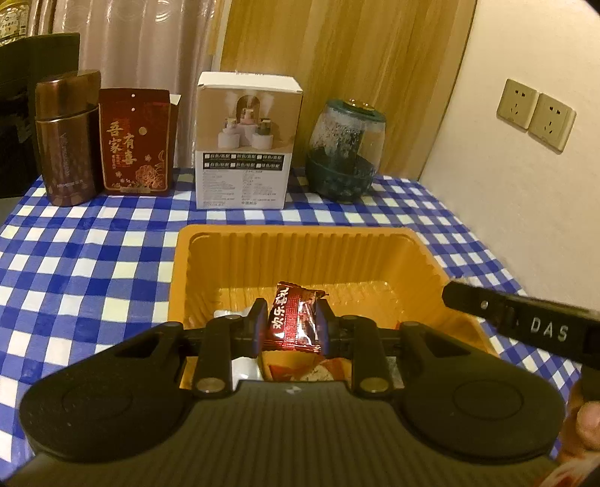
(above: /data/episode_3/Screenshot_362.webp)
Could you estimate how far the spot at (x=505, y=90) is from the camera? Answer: Roughly 37.8 centimetres.
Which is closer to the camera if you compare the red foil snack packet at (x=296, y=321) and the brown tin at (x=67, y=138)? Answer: The red foil snack packet.
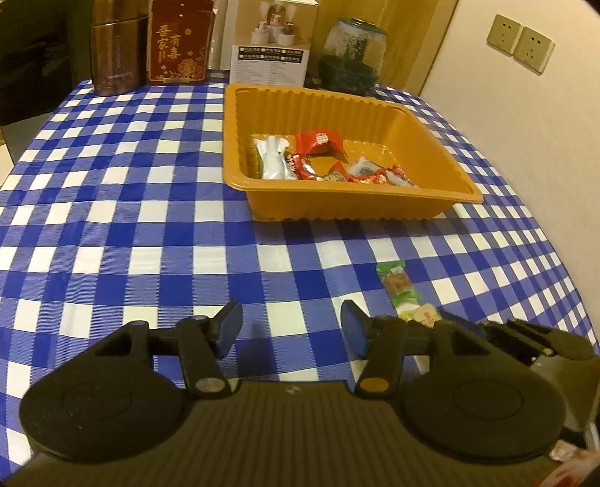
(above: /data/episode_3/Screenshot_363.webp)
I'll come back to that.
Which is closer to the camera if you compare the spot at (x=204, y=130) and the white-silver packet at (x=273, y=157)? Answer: The white-silver packet at (x=273, y=157).
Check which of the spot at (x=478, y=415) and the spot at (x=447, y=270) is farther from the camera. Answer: The spot at (x=447, y=270).
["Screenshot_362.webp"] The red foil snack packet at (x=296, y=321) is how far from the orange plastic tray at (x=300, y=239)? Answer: Roughly 15.2 centimetres.
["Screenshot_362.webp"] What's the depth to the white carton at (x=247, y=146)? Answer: Roughly 35.1 centimetres.
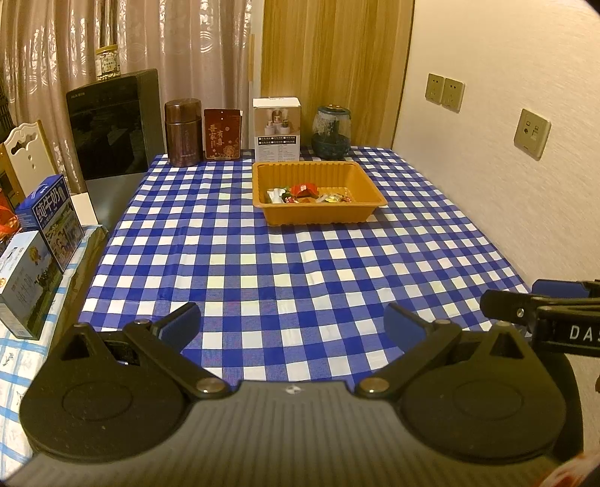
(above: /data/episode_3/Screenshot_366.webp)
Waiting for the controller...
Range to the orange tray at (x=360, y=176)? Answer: Roughly 66.4 centimetres.
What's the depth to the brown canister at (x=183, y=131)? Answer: Roughly 71.5 centimetres.
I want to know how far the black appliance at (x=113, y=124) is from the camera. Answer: Roughly 80.0 centimetres.
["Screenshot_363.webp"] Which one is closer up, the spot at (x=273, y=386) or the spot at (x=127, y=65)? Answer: The spot at (x=273, y=386).
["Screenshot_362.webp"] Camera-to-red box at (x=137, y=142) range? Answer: Roughly 33.0 centimetres.
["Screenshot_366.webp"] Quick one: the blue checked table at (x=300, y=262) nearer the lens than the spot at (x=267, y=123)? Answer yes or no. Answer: Yes.
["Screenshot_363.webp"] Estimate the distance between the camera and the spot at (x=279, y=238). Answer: Roughly 25.4 centimetres.
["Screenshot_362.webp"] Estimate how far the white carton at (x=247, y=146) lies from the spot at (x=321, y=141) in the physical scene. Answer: Roughly 13.8 centimetres.
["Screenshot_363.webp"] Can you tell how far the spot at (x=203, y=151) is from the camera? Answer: Roughly 31.5 centimetres.
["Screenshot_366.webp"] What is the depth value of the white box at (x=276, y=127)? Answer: Roughly 75.0 centimetres.
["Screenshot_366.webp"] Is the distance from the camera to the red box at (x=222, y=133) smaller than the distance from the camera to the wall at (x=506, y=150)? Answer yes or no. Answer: No.
